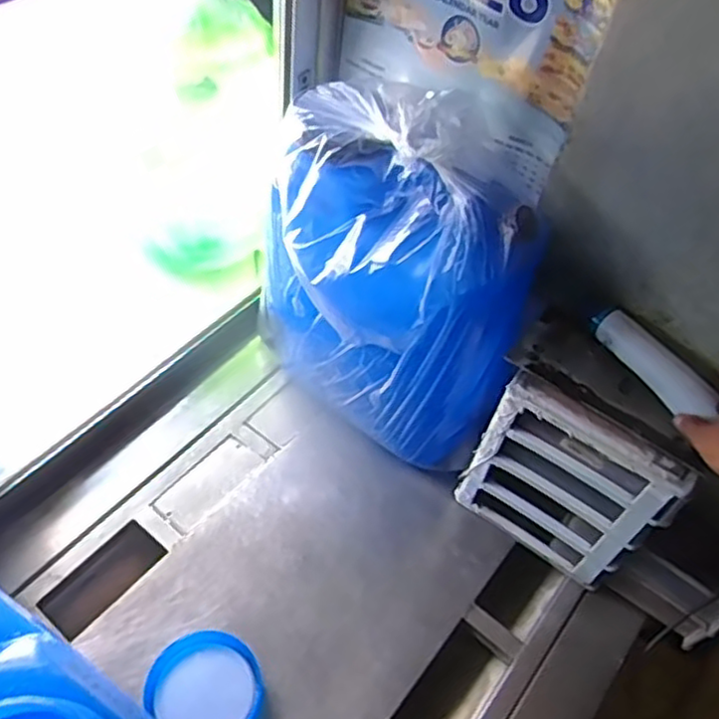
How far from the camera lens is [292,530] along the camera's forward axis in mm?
934

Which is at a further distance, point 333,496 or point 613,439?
point 333,496

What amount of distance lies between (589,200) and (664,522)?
36.9 centimetres

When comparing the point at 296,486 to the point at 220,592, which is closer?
the point at 220,592

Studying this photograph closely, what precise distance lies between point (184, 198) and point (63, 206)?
20.4 centimetres

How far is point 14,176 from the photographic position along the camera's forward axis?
1085 millimetres

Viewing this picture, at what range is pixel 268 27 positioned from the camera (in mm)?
1023

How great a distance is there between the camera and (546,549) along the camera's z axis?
936 mm

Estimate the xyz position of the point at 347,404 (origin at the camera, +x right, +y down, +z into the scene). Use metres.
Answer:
(-0.017, 0.062, 0.958)

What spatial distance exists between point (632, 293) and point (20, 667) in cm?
70.9

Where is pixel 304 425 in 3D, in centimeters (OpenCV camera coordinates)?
(-8.2, 9.9, 103.9)

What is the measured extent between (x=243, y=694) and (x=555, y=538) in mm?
435

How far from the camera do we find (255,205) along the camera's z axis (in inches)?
43.95

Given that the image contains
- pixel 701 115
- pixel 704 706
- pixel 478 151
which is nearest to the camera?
pixel 701 115

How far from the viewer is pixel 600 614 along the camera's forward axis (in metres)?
0.918

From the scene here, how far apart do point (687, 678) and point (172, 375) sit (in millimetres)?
1217

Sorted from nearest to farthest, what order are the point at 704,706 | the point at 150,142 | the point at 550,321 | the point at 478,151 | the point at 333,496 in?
1. the point at 478,151
2. the point at 550,321
3. the point at 333,496
4. the point at 150,142
5. the point at 704,706

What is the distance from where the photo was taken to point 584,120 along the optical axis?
2.295 ft

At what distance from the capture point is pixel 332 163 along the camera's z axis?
759 millimetres

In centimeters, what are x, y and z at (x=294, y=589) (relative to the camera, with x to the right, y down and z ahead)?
(-8.2, 29.2, 87.8)

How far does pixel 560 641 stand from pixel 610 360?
364 millimetres

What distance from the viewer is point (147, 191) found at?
113.2cm
